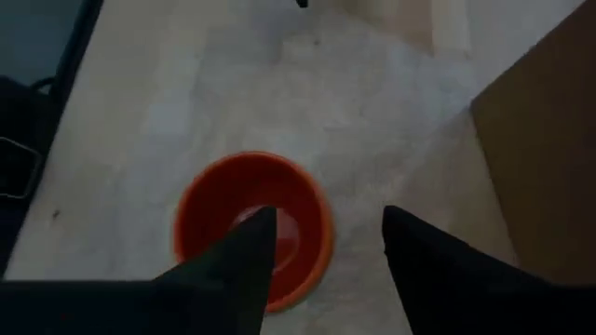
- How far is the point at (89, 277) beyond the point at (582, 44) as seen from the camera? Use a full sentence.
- The depth offset of the point at (89, 277) relative to the point at (582, 44) is 5.3 cm.
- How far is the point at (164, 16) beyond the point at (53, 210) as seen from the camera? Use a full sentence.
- The depth offset of the point at (164, 16) relative to the point at (53, 210) is 8.9 cm.
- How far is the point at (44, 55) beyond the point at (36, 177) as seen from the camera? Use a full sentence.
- The depth offset of the point at (44, 55) relative to the point at (36, 177) is 4.7 cm.
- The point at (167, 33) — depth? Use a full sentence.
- The point at (167, 33) has a depth from the camera of 34.4 cm.
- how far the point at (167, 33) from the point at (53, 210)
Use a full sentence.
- The direct distance between the point at (167, 33) and the point at (53, 210) works out to 21.8 cm.
